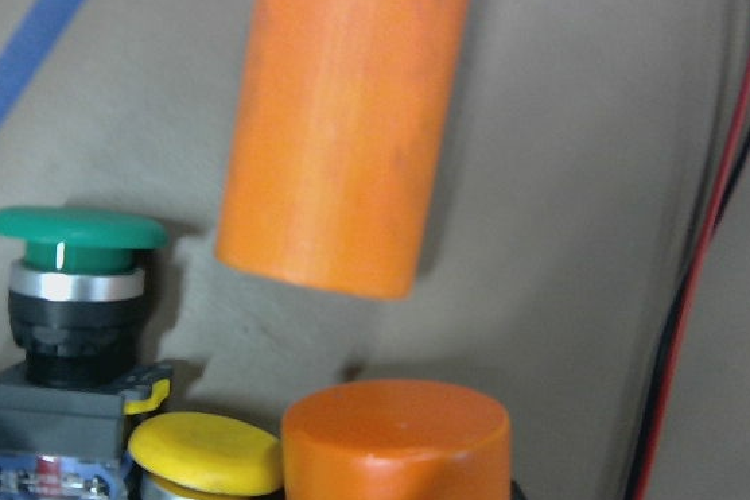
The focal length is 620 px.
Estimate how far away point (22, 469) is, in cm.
13.9
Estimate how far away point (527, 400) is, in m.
0.170
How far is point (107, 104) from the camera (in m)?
0.160
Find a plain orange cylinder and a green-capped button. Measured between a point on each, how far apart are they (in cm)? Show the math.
Plain orange cylinder: pixel (353, 50), depth ≈ 11.6 cm
Green-capped button: pixel (69, 239), depth ≈ 13.8 cm
Gap across the image ≈ 7.0 cm
Depth gap = 13.8 - 11.6 = 2.2 cm
Distance = √(gap across the image² + depth gap²) = √(7.0² + 2.2²) = 7.3 cm
